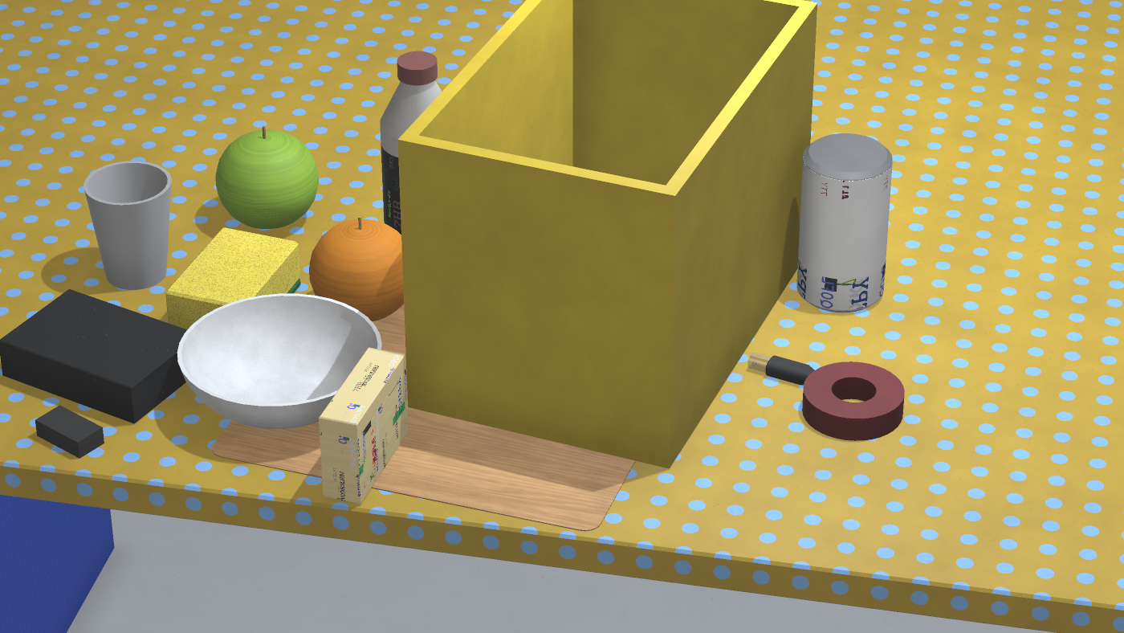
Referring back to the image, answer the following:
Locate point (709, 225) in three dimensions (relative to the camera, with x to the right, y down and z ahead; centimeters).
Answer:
(10.1, -6.2, 200.4)

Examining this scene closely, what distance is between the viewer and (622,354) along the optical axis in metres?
2.000

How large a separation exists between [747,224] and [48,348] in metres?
0.510

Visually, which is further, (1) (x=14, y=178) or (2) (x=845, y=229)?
(1) (x=14, y=178)

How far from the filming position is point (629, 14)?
2.203 metres

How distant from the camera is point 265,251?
7.233 feet

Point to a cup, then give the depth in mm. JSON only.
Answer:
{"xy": [131, 221], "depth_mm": 2191}

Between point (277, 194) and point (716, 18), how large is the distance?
1.210 feet

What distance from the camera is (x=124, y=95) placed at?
249.2 cm

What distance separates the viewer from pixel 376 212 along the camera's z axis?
7.640 ft

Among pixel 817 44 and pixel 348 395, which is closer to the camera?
pixel 348 395

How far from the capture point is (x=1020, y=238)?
2293 mm

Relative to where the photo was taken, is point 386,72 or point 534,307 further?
point 386,72

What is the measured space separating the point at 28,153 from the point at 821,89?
0.669 metres

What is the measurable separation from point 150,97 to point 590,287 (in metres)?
0.650

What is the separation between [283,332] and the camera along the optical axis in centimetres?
214.4

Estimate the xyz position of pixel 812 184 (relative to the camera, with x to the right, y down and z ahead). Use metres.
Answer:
(0.185, -0.097, 2.154)

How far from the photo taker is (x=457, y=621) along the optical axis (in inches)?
126.08
